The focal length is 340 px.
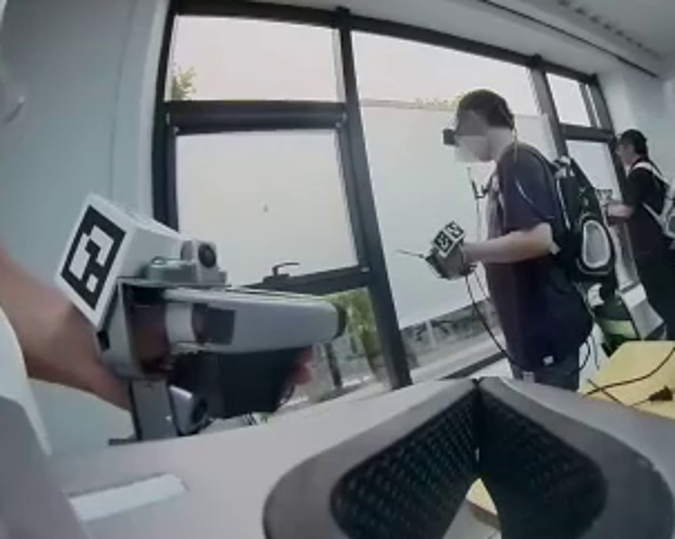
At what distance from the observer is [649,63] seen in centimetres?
209.5

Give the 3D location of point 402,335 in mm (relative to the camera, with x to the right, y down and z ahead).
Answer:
(320, 347, 1756)

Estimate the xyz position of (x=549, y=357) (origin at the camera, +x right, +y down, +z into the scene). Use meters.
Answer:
(0.585, 0.281, 0.839)

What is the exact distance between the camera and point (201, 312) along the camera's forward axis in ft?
0.671

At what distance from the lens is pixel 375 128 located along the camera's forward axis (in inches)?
69.94

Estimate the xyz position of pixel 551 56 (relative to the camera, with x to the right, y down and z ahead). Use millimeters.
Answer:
(1665, -1803, 2053)

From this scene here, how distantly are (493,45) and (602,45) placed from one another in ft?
3.905

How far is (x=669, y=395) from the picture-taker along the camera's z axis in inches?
14.60

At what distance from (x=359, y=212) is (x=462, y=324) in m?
0.864

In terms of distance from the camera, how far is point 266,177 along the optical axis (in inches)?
63.79

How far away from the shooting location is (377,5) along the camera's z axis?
1.662 meters

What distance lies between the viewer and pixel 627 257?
224.4 centimetres

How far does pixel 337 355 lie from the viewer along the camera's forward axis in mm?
1684

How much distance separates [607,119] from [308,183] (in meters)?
2.842

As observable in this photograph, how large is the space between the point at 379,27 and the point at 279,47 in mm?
651

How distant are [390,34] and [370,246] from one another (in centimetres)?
136.1

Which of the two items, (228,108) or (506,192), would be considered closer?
(506,192)

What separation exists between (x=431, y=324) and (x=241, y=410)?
1663 millimetres

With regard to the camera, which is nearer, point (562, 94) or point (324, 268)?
point (324, 268)

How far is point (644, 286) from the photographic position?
168.6 centimetres
